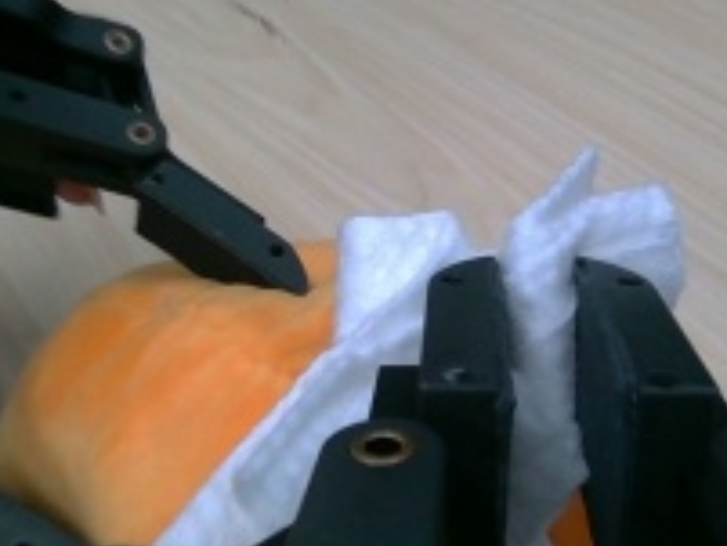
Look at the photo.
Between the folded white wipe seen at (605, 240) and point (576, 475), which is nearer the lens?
point (576, 475)

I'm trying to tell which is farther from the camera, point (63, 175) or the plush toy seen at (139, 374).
point (63, 175)

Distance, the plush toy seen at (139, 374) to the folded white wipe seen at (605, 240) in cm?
7.0

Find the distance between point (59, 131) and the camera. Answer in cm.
15.7

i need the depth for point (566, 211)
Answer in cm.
11.4

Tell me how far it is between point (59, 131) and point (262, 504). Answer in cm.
10.0

